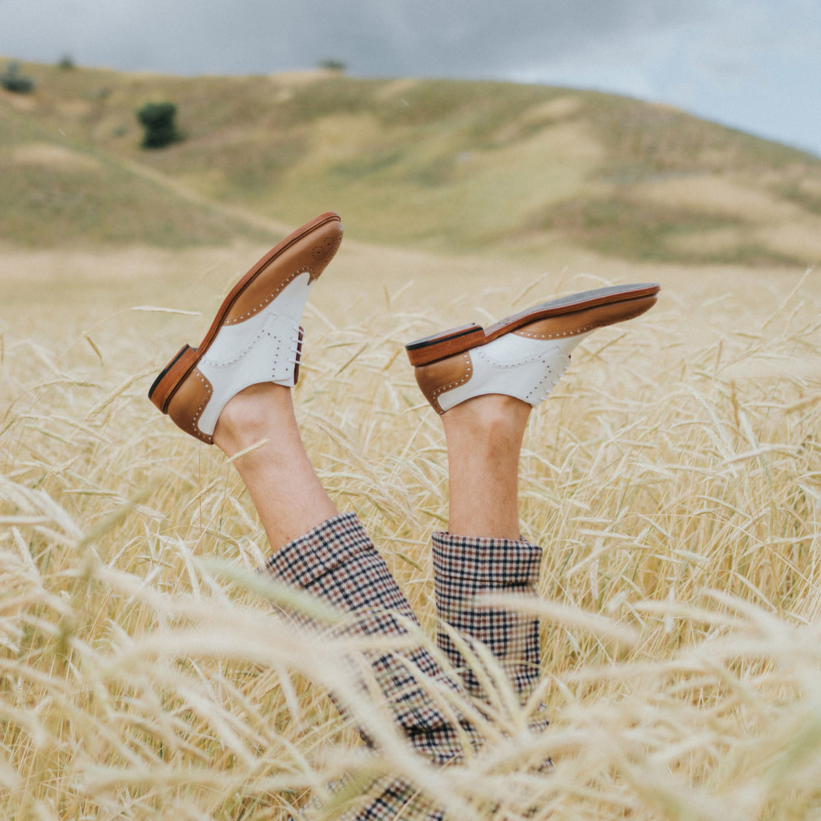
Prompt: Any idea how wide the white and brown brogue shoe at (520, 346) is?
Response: around 9.8 cm

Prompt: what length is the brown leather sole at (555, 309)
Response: around 28.4 cm

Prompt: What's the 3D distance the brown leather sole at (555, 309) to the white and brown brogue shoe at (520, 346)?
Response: around 5.6 cm

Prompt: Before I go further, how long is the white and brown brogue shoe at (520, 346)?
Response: around 28.1 cm

